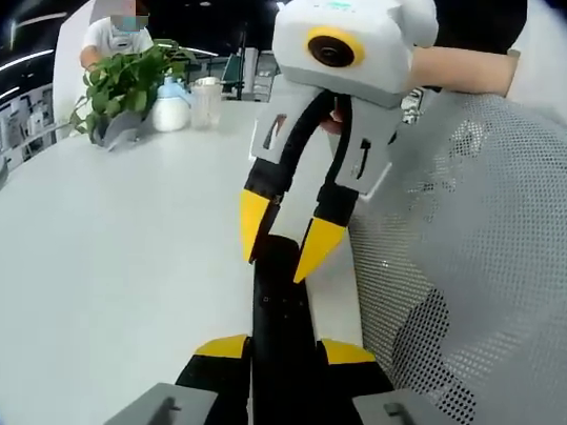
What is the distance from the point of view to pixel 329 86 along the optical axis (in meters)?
0.117

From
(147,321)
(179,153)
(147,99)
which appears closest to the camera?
(147,321)

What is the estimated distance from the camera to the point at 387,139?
119mm

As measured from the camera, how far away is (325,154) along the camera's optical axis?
474 mm

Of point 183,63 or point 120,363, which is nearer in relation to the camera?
point 120,363

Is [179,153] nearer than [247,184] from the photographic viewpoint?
No

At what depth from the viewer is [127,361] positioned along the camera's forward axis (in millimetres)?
90

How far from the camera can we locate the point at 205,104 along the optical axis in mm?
499

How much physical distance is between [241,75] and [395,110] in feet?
5.789

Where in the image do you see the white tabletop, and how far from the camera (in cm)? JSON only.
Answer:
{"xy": [96, 253], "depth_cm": 15.7}

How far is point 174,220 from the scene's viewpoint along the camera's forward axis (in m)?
0.215

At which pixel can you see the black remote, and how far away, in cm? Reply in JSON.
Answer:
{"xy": [280, 305], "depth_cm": 12.8}

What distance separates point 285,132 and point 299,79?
3.6 cm

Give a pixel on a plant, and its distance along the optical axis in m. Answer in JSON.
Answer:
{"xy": [127, 84], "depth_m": 0.388}

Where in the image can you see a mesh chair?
[485,231]

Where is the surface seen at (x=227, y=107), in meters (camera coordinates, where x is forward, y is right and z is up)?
(0.968, -0.268, 0.509)

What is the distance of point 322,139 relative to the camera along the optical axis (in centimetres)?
59.7

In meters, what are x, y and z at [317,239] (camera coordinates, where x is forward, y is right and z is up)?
(0.135, 0.021, -0.016)

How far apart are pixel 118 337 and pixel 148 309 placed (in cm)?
3.3

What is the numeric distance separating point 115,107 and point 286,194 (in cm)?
50.6

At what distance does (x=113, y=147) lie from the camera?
39.2 centimetres
